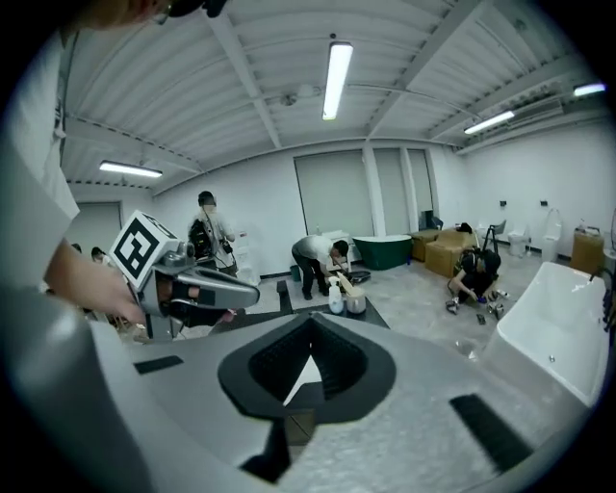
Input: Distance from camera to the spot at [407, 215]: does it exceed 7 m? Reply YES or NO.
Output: NO.
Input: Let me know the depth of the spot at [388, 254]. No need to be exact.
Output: 2.6 m.
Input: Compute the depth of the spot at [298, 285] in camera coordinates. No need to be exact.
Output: 2.7 m.
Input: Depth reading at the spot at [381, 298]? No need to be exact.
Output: 1.8 m.
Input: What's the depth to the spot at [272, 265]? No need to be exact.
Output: 3.3 m.
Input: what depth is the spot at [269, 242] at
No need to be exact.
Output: 3.2 m.
